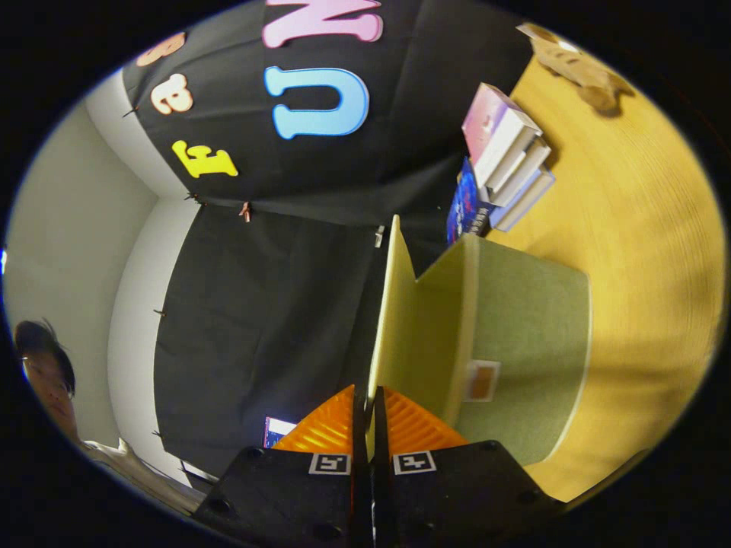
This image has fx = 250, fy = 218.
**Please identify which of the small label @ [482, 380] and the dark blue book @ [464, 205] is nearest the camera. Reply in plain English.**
Looking at the small label @ [482, 380] and the dark blue book @ [464, 205], what sits nearer the lens is the small label.

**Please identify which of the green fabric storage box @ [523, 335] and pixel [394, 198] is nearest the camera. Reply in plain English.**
Looking at the green fabric storage box @ [523, 335] and pixel [394, 198], what sits nearer the lens is the green fabric storage box @ [523, 335].

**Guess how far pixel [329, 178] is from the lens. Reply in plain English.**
Pixel [329, 178] has a depth from the camera of 95.9 cm.

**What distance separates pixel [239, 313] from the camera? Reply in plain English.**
Along the camera's viewing axis, pixel [239, 313] is 113.7 cm out.

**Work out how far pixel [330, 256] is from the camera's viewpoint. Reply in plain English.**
Pixel [330, 256] is at a depth of 118.7 cm.

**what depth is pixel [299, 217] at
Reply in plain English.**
From the lens, pixel [299, 217] is about 125.2 cm away.

